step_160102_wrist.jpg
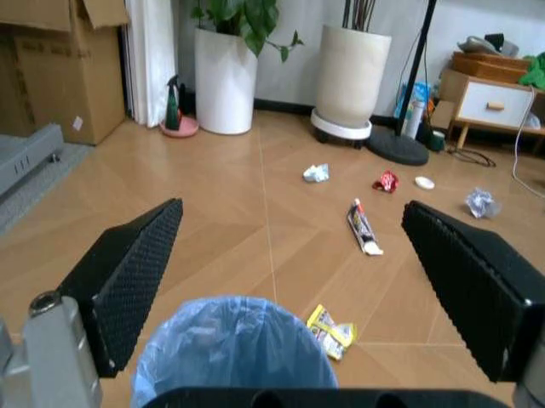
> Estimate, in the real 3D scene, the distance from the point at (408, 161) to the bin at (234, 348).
Close to 1.54 m.
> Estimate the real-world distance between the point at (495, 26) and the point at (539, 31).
~0.35 m
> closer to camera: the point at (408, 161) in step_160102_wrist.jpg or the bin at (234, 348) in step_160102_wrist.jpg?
The bin at (234, 348) in step_160102_wrist.jpg, I think.
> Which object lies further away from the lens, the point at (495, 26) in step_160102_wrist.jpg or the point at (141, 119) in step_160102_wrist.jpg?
The point at (495, 26) in step_160102_wrist.jpg is more distant.
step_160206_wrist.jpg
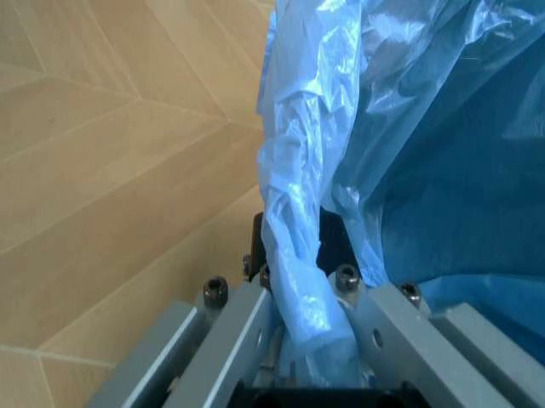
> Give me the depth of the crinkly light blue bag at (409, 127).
Roughly 0.19 m from the viewpoint.
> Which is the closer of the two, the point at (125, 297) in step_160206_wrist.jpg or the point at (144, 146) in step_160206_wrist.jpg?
Closer: the point at (125, 297) in step_160206_wrist.jpg
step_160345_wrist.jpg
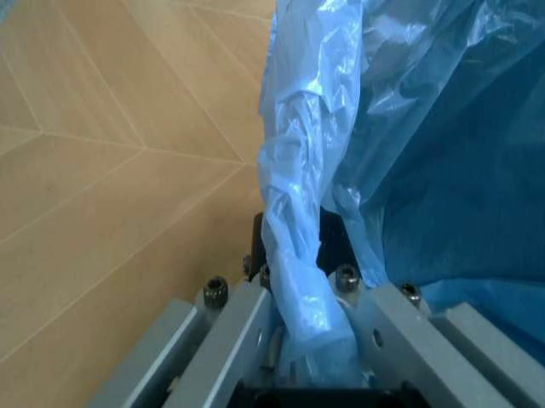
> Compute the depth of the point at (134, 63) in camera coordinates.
About 0.65 m from the camera.
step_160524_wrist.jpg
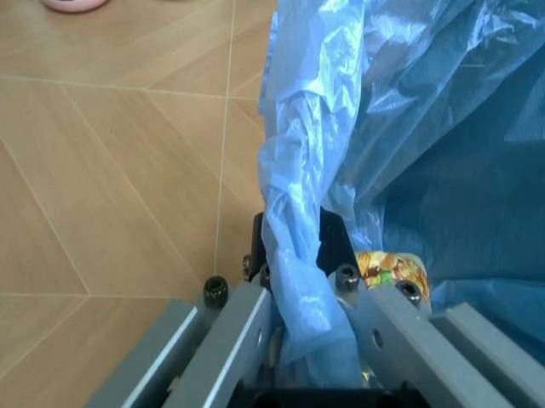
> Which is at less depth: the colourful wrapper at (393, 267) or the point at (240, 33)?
The colourful wrapper at (393, 267) is closer to the camera.
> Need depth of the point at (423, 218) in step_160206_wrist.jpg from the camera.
0.23 m or so.
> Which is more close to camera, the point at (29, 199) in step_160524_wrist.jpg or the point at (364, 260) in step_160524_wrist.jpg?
The point at (364, 260) in step_160524_wrist.jpg.
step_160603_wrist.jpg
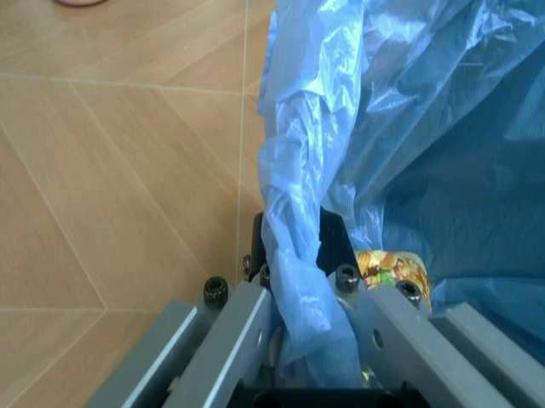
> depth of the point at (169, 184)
Close to 0.54 m.
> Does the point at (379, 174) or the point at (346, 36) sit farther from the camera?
The point at (379, 174), I'd say.
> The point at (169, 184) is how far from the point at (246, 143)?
It's about 0.17 m.
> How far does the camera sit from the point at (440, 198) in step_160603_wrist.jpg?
Close to 0.22 m.
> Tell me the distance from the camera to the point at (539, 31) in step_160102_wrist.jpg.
Around 2.06 m.
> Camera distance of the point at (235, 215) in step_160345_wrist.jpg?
0.52 m or so.
